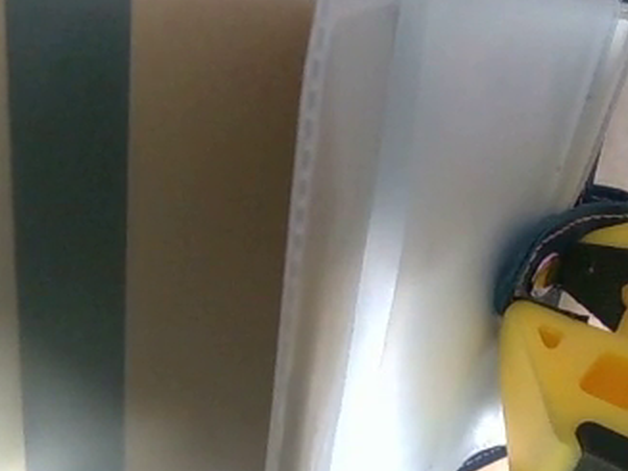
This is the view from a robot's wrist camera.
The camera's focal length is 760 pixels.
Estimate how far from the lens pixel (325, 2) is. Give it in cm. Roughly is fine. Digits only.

10

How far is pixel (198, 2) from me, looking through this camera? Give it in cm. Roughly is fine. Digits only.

9

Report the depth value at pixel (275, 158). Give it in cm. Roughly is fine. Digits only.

10

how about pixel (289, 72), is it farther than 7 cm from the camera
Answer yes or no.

yes

